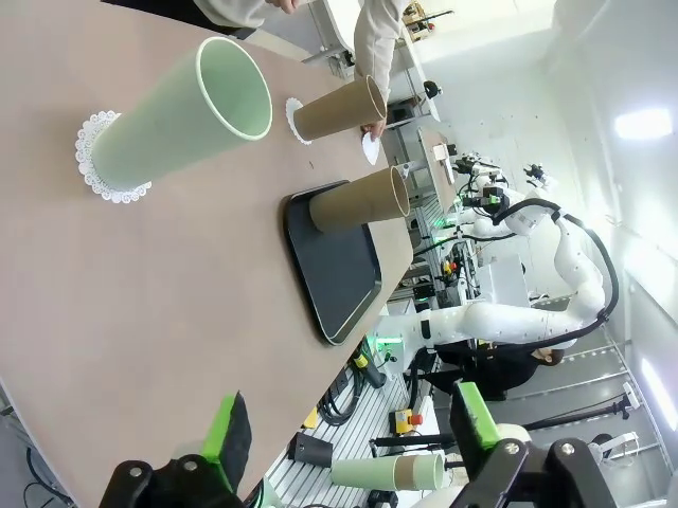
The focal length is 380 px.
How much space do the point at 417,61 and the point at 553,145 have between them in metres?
2.57

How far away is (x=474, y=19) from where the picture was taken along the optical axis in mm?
3966

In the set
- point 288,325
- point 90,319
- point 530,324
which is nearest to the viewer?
point 90,319

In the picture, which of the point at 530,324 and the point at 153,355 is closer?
the point at 153,355

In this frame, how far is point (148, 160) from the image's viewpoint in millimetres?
276

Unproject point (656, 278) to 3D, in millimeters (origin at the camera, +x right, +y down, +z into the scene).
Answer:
(2589, 177, 2369)

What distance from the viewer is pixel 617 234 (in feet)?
10.48

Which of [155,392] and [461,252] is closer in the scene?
[155,392]

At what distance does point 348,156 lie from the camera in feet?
2.94

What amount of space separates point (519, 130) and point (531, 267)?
78.08 inches

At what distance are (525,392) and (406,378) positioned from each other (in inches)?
120.57

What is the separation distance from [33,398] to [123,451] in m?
0.10

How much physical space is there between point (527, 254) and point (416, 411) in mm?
4565

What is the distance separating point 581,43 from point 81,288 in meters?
4.13

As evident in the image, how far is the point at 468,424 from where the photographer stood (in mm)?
103

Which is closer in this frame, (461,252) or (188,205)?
(188,205)

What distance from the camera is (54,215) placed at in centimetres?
25.4

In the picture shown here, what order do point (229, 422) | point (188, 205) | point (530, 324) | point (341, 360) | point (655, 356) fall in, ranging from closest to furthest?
point (229, 422) → point (188, 205) → point (341, 360) → point (530, 324) → point (655, 356)

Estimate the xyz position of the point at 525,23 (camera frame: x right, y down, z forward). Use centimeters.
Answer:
(189.8, -237.9, 307.1)

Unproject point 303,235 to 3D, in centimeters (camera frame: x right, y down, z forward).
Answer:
(-5.8, -3.5, 62.1)

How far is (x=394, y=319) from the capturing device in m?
1.19

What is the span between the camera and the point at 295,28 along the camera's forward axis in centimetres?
202.1

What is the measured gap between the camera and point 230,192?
477 millimetres
